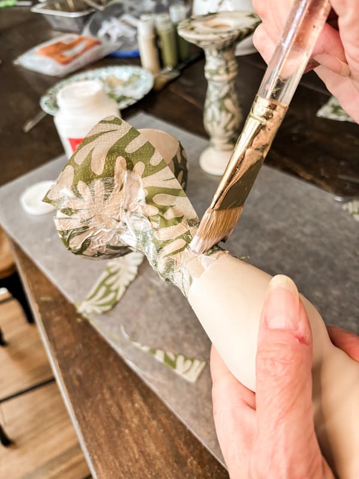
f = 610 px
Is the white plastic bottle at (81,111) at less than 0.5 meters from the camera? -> no
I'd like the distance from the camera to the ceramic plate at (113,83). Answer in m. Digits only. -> 0.917
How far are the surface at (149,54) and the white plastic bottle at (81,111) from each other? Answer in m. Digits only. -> 0.325
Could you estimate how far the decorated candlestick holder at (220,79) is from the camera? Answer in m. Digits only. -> 0.678
